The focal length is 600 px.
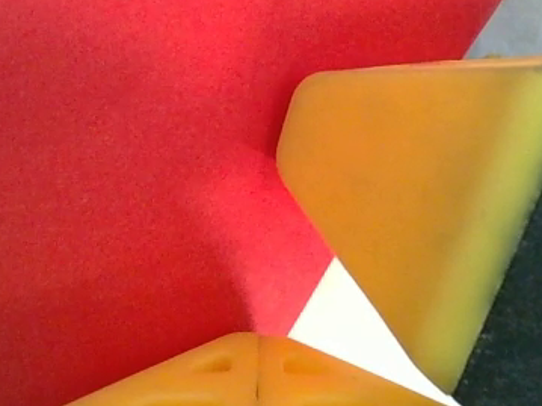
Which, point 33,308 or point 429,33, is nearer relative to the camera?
point 33,308

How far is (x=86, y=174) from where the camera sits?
0.074 metres

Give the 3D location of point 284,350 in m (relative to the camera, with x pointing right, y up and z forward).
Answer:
(0.002, -0.021, 0.086)

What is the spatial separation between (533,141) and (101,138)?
0.049 m

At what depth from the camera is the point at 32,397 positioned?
0.080 m

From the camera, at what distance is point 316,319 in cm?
10.6

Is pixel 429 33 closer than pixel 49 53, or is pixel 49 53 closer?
pixel 49 53

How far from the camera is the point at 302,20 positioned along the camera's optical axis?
0.085 m

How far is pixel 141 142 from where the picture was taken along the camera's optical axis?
0.251 ft

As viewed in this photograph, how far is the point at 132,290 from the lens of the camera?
83 mm

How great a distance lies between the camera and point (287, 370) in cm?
8.1

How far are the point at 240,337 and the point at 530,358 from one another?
0.152 feet

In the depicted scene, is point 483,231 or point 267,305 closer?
point 483,231

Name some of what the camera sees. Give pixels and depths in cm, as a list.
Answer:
- yellow wedge [415,206]: 6.1 cm

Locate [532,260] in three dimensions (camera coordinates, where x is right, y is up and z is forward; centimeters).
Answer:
(2.2, -0.5, 5.2)

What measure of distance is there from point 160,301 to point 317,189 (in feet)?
0.093

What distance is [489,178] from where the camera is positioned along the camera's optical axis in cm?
5.3
